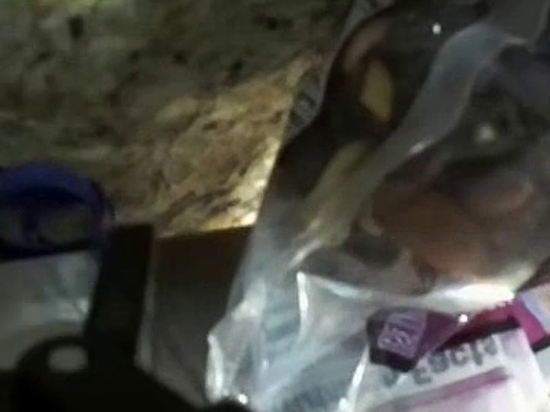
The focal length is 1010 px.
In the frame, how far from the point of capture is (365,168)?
0.16 metres

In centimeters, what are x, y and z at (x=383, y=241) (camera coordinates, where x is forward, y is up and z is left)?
(15.5, -0.5, -1.7)

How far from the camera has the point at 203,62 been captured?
20.2 centimetres

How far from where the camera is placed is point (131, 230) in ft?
0.49

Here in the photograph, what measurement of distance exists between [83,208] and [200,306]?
36 millimetres

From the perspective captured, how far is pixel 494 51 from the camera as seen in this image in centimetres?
14.7

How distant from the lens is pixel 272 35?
0.670 ft

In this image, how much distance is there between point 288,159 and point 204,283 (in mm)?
35

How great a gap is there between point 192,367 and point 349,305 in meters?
0.03

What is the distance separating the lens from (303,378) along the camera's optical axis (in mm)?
176

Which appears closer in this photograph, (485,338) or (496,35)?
(496,35)

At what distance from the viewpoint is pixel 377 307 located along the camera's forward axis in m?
0.18

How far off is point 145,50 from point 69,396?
95mm

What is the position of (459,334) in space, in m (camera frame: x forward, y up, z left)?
(0.203, -0.025, -0.037)

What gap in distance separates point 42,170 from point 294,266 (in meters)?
0.07

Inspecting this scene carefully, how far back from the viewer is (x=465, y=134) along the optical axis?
0.487 ft

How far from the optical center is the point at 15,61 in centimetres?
17.5

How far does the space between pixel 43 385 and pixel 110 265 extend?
0.03 metres

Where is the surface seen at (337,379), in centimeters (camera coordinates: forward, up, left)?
(18.3, -3.1, -1.1)
